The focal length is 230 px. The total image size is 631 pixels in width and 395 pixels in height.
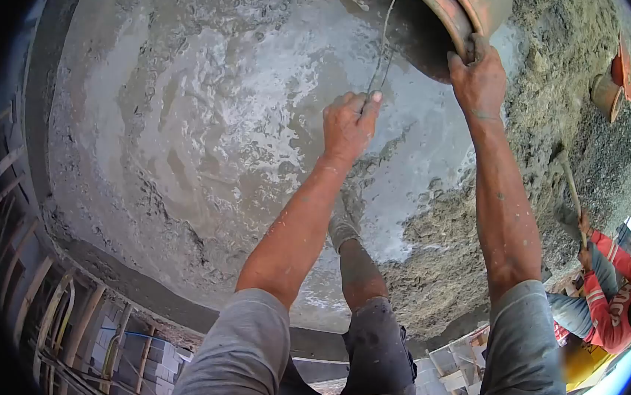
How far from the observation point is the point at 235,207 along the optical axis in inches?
24.85

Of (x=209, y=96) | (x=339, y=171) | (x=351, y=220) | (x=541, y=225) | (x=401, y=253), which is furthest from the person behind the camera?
(x=541, y=225)

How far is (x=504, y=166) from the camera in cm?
20.1

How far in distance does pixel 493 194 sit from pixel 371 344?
33.3cm

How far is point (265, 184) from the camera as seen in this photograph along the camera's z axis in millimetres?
594

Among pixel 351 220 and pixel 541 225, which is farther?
pixel 541 225

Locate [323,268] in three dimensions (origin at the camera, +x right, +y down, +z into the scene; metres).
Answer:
(0.024, 0.243, 0.761)

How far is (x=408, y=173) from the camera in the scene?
1.853 feet

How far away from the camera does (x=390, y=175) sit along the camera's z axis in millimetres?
568

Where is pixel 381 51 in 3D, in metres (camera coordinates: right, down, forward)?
(0.137, -0.315, 0.407)

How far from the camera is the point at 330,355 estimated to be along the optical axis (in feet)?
2.92

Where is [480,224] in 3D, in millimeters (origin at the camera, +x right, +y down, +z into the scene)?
(212, 36, 239)

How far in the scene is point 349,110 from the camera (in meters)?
0.31

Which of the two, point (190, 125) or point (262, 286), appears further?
point (190, 125)

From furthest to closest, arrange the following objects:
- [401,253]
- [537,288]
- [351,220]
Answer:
[401,253] → [351,220] → [537,288]

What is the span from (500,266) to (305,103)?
1.574 feet

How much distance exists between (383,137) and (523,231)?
0.40 metres

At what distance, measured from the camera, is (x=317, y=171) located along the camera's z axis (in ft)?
1.07

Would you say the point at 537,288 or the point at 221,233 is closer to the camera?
the point at 537,288

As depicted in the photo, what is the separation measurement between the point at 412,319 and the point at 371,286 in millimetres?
714

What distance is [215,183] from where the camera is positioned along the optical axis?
0.60m

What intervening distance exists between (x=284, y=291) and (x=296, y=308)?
0.67 metres

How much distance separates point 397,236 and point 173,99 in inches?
29.22
